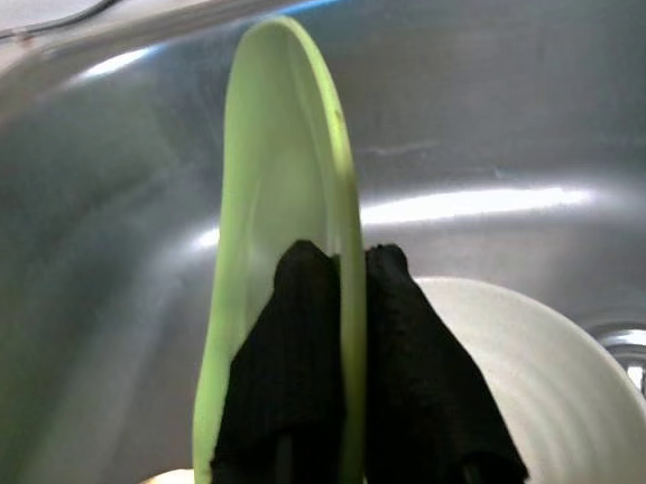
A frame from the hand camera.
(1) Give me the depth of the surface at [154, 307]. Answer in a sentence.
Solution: The surface at [154, 307] has a depth from the camera of 33.9cm.
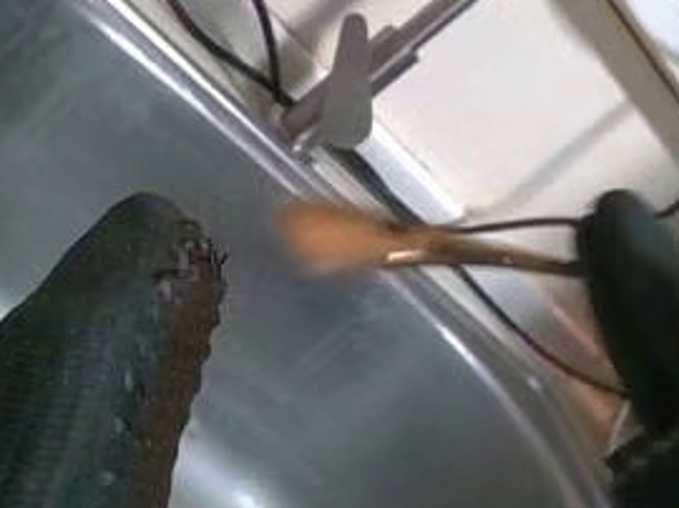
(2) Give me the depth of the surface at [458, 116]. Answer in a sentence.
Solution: The surface at [458, 116] has a depth from the camera of 67.1cm.
